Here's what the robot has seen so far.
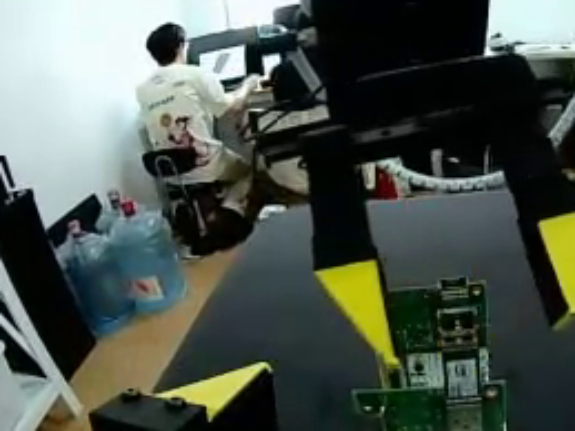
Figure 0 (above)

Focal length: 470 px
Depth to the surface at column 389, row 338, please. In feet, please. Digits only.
0.5

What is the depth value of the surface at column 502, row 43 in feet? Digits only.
7.8

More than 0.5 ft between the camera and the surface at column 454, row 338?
yes

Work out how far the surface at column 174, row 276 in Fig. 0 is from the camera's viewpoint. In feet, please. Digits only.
6.9

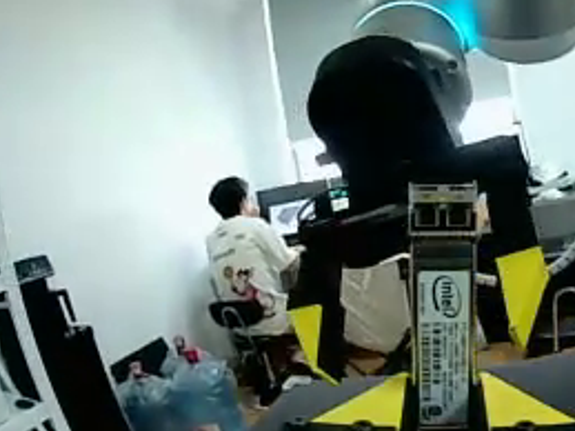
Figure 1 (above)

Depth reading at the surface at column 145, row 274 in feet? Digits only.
8.5

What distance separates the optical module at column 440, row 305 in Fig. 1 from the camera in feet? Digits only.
0.3

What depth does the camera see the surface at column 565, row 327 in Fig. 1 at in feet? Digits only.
4.6

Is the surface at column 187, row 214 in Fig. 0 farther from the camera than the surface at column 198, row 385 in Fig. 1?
yes

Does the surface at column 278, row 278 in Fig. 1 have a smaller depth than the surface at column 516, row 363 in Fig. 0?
no

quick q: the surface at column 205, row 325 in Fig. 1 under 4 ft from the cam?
no

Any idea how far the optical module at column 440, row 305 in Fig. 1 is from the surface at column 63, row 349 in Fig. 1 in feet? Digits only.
6.1

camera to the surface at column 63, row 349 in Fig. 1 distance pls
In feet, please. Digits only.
5.4

